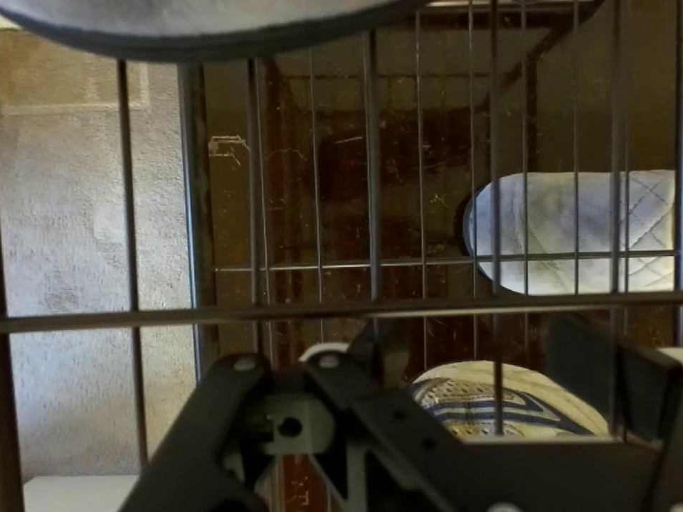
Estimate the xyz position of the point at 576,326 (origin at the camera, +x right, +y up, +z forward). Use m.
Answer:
(0.074, -0.022, 0.158)

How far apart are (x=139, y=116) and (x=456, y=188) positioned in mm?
985

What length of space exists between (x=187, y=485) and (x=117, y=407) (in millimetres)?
1313

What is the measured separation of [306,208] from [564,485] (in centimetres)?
37.2

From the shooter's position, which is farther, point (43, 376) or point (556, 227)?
point (43, 376)

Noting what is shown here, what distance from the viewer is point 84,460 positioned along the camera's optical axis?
126.9 centimetres

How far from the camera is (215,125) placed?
437 millimetres

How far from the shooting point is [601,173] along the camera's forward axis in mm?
385

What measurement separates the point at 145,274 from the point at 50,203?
263mm

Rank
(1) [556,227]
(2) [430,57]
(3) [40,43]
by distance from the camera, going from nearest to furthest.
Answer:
1. (1) [556,227]
2. (2) [430,57]
3. (3) [40,43]

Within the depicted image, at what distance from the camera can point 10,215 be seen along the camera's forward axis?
123.9cm

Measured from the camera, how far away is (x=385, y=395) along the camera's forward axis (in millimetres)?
99

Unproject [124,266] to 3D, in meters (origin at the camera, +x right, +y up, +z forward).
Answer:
(-0.494, -0.024, 1.236)

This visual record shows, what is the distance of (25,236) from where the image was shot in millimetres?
1241

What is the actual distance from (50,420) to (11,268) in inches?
14.29

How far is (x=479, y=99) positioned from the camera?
42.8 cm

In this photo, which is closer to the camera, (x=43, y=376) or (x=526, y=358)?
(x=526, y=358)

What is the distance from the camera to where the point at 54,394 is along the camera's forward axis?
1265 millimetres

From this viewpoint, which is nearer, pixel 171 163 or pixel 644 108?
pixel 644 108

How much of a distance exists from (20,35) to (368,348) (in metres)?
1.388

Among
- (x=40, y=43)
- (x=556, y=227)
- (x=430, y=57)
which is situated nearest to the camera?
(x=556, y=227)

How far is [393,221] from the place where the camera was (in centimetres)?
43.9

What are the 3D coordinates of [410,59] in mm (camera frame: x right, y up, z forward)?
(57, 163, 430)
